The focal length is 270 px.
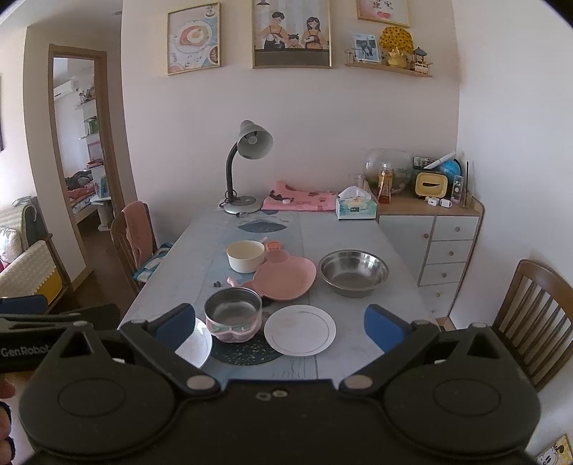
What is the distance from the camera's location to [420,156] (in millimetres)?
1260

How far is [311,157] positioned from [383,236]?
58.6 cm

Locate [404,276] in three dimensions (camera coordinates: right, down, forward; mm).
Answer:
(357, 95, 712)

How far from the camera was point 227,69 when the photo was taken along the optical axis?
3.533 ft

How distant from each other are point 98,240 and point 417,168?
3263 millimetres

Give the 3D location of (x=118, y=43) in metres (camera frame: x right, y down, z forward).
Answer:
(-1.718, -2.119, 1.804)

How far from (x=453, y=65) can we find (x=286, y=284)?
1.45m

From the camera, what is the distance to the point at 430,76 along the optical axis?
3.159ft

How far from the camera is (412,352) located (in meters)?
0.07

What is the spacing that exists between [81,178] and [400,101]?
4156mm

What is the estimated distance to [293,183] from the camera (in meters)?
1.36

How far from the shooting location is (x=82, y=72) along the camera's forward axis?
6.411 feet

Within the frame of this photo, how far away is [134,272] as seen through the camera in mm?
1201

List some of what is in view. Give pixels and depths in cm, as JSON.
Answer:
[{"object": "small white plate", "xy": [300, 330], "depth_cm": 56.5}, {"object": "dark round mat", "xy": [247, 352], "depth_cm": 51.2}, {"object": "large plate", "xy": [196, 346], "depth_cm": 51.9}, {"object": "drawer cabinet", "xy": [437, 243], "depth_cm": 113.2}]

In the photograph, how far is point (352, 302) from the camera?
0.64 metres

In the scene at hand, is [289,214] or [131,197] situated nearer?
[289,214]

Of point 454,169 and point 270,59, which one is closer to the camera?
point 270,59
